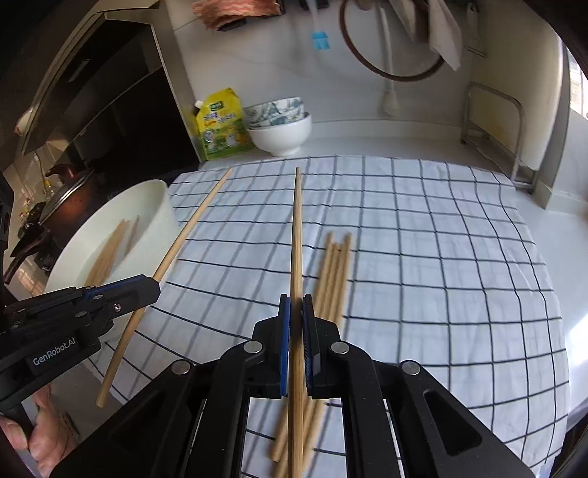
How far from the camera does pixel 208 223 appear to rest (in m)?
0.33

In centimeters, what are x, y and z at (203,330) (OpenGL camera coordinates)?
(-9.0, -9.0, -20.1)

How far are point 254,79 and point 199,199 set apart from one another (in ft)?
1.03

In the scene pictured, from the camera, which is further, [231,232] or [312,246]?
[231,232]

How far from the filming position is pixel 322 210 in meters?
0.30

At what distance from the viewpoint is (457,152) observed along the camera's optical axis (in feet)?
1.24

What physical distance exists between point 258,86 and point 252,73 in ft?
0.12

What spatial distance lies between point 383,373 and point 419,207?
0.859ft

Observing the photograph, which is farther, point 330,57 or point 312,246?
point 330,57

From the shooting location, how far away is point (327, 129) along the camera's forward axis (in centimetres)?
49.1

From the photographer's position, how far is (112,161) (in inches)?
21.45

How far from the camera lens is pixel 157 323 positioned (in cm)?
21.5

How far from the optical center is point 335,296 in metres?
0.20

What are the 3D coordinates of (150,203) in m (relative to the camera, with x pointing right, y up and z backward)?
(-0.258, 0.068, -0.350)

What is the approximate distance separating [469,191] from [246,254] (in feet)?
1.11

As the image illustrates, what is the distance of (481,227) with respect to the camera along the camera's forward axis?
0.725 feet

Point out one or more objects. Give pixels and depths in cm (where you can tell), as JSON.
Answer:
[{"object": "bowls", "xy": [279, 127], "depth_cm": 38.5}, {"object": "cloth", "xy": [422, 257], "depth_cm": 21.4}, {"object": "basin", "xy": [152, 213]}]

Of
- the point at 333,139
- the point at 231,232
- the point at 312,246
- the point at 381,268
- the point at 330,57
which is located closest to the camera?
the point at 381,268
